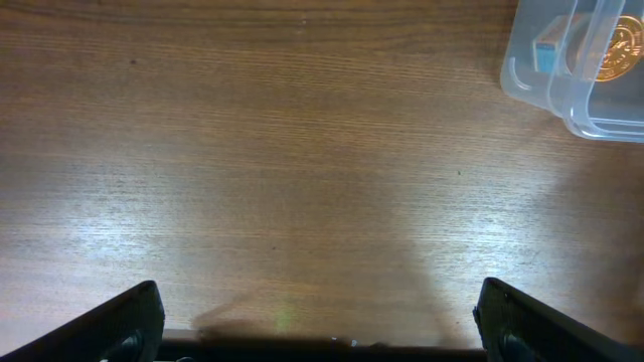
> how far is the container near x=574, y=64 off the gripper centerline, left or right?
12.8 cm to the right
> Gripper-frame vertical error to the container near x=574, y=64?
5.3 cm up
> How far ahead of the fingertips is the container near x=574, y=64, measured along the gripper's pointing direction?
~10.4 cm
